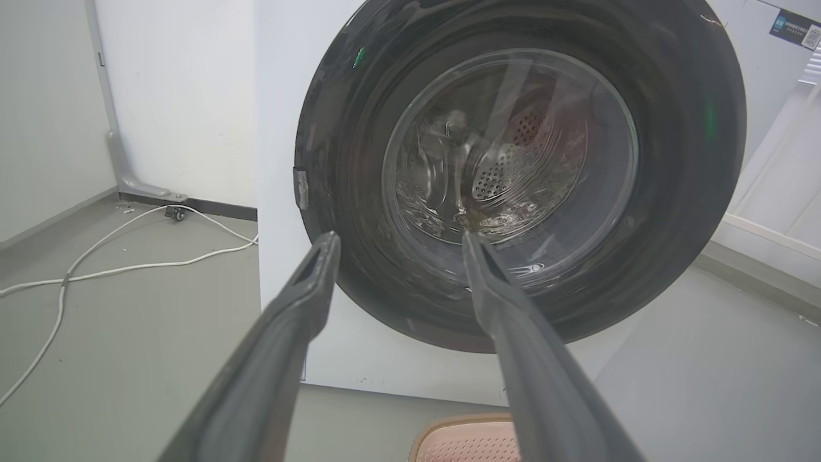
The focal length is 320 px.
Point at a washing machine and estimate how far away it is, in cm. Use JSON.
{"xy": [548, 124], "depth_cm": 39.9}
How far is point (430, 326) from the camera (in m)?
0.48
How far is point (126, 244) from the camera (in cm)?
98.3
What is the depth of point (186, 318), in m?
0.77
